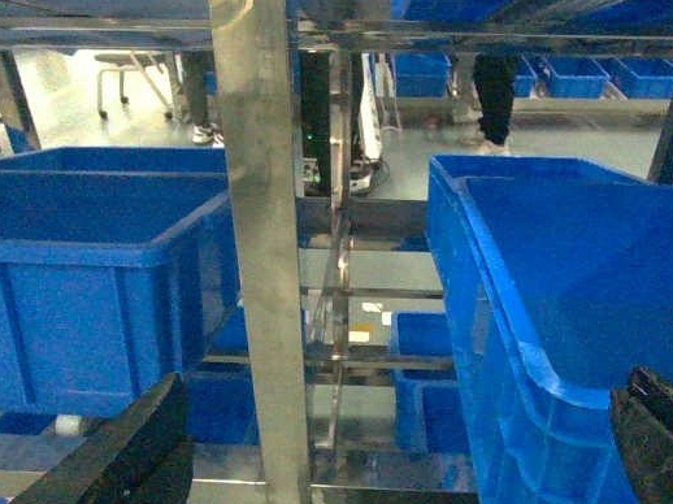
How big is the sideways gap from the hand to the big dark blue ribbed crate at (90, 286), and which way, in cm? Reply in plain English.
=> I need to move sideways to line up with the big dark blue ribbed crate at (90, 286), and the move is 23.6cm left.
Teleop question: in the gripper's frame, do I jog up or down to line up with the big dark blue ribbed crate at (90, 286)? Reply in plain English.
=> For pointing at the big dark blue ribbed crate at (90, 286), the required vertical shift in the gripper's frame is down.
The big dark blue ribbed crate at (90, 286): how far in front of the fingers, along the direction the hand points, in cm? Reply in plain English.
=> Along the tool axis, the big dark blue ribbed crate at (90, 286) sits beyond the tool tip by 29.5cm.
